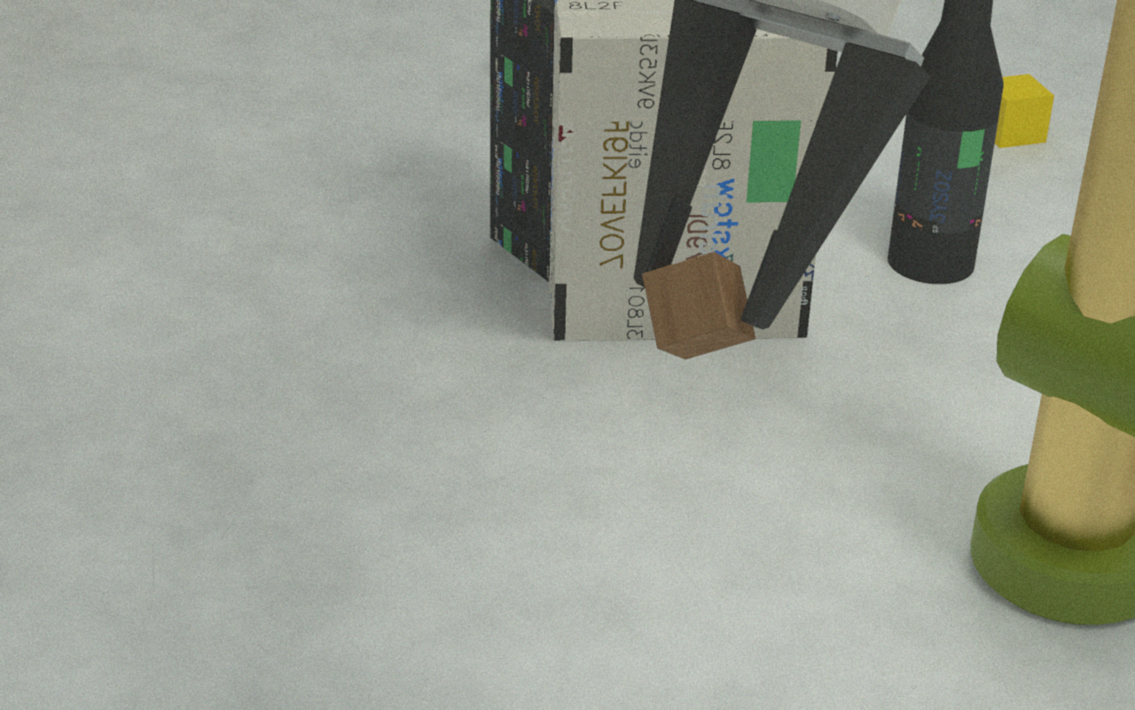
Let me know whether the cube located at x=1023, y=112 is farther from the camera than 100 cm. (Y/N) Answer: Y
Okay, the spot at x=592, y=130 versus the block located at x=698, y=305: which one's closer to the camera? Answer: the block located at x=698, y=305
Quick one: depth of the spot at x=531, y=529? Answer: 107.3 cm
